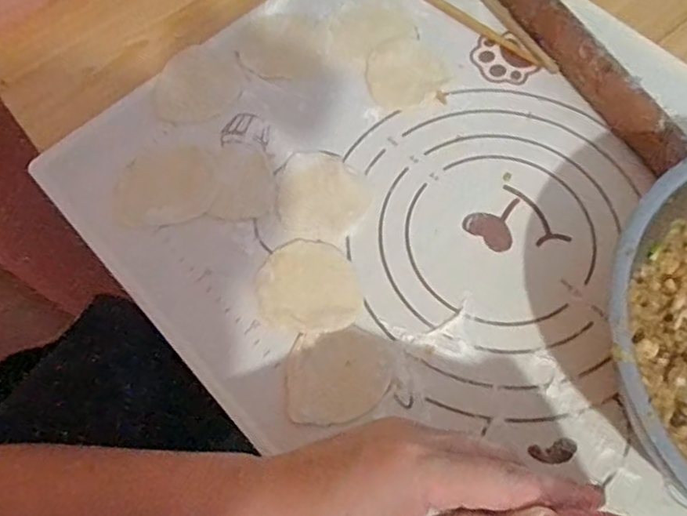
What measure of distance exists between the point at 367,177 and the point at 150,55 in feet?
0.66

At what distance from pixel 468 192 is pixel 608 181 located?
0.305 ft

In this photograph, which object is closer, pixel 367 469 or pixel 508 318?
pixel 367 469

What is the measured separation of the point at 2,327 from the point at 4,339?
0.02m

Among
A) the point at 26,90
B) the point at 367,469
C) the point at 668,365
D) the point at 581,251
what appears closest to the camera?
the point at 367,469

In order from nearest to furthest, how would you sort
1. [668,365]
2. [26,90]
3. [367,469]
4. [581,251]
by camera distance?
[367,469]
[668,365]
[581,251]
[26,90]

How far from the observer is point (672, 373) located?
342 mm

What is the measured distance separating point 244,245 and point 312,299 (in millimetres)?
61

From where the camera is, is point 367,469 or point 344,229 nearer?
point 367,469

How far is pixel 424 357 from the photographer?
361mm

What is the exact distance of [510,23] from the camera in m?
0.46

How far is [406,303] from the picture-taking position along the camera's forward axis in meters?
0.38

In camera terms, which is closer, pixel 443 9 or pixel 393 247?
pixel 393 247

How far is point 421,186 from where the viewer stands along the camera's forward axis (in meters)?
0.41

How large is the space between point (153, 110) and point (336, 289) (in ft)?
0.65

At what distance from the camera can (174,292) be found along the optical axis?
383mm

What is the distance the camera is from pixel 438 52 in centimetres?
45.3

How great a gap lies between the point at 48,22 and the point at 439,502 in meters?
0.47

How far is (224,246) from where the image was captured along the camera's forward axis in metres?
0.40

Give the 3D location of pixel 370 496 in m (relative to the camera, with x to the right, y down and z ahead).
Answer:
(0.011, 0.092, 0.234)

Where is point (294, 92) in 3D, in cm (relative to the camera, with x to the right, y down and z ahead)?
(-3.6, -12.2, 44.5)

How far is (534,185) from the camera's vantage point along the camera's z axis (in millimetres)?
407

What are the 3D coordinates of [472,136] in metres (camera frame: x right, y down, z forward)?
(0.091, -0.085, 0.424)
